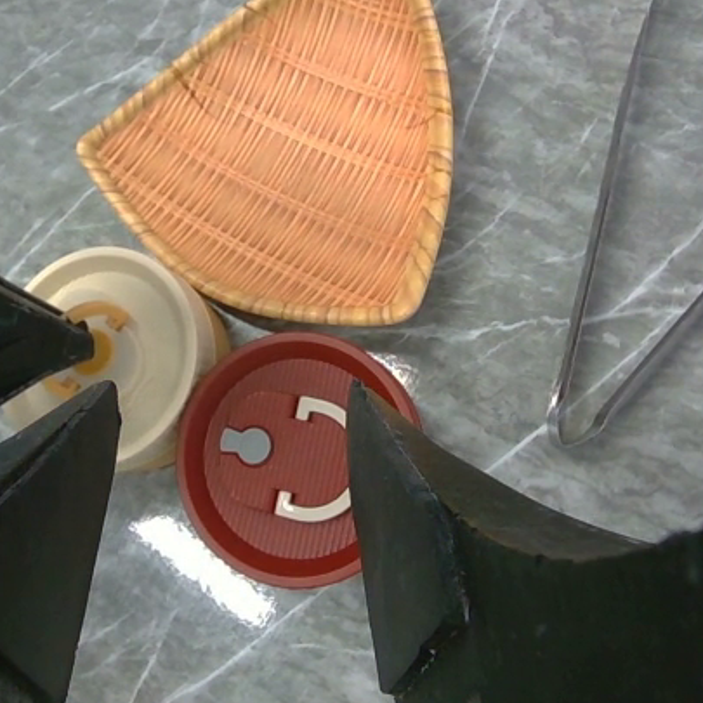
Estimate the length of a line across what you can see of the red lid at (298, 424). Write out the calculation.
True size ≈ 11.3 cm
Endpoints: (239, 570), (334, 339)
Size in the image = √((334 − 239)² + (570 − 339)²) = 250 px
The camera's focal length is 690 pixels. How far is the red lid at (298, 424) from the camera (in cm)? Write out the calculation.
Depth = focal length × true size / size in the image = 690 × 11.3 / 250 = 31.2 cm
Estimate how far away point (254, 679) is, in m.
0.351
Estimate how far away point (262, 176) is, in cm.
41.7
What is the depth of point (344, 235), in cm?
38.5
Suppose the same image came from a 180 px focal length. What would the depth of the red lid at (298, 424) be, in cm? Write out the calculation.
Depth = focal length × true size / size in the image = 180 × 11.3 / 250 = 8.1 cm
